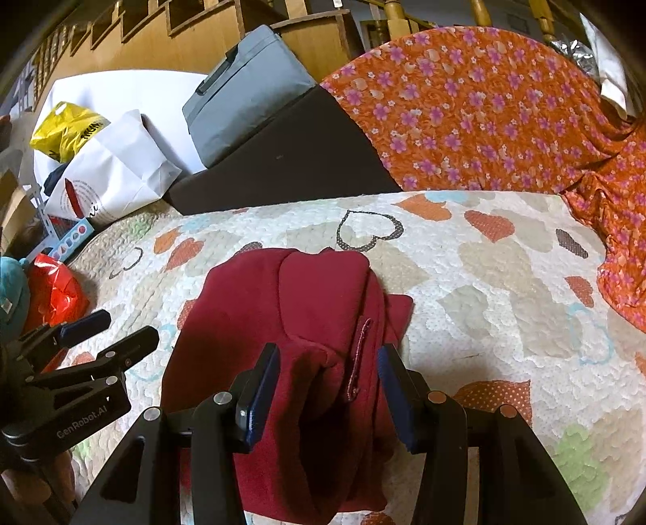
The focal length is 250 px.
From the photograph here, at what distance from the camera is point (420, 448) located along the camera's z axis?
62 millimetres

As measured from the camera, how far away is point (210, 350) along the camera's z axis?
0.184 m

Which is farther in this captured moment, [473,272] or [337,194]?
[337,194]

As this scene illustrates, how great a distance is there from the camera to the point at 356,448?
120mm

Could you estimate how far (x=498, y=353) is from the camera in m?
0.192

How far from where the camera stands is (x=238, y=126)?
0.458 meters

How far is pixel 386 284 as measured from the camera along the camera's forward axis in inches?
11.12

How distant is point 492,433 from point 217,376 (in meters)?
0.176

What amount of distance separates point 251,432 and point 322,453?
7.5 centimetres

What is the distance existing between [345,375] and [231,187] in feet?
1.807

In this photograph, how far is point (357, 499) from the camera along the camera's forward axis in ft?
0.329

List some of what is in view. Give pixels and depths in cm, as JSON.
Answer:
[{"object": "red garment", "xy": [323, 299], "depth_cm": 20.0}]

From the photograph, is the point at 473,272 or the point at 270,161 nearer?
the point at 473,272

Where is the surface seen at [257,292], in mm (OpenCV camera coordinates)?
(-61, 5, 222)

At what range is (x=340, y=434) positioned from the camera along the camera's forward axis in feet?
0.420

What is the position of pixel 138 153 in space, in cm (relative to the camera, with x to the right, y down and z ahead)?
(-53.7, -38.4, 49.3)

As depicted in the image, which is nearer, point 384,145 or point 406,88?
point 406,88

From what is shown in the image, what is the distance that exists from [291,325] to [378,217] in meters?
0.274
